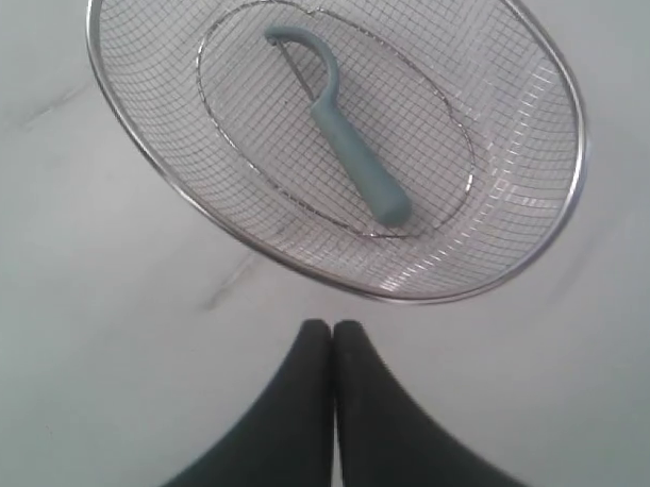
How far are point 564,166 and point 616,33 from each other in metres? around 0.136 meters
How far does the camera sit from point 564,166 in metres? around 0.309 meters
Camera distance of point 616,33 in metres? around 0.369 meters
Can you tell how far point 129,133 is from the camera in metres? around 0.296 meters
